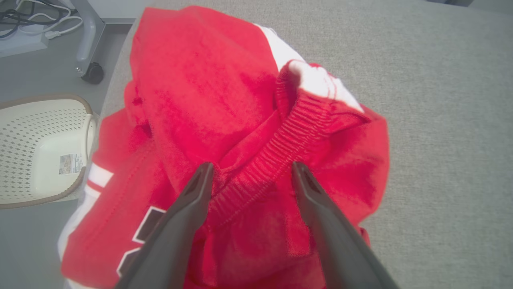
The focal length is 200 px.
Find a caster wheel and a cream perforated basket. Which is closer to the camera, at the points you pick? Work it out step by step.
Caster wheel: at (92, 74), depth ~ 56.7 cm
Cream perforated basket: at (40, 149), depth ~ 51.4 cm
Comparison: 51.4 < 56.7
Closer: cream perforated basket
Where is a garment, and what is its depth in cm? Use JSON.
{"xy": [224, 100], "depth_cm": 10.7}
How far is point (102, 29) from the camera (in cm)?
57.7
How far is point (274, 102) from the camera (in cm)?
11.5
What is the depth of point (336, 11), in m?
0.229
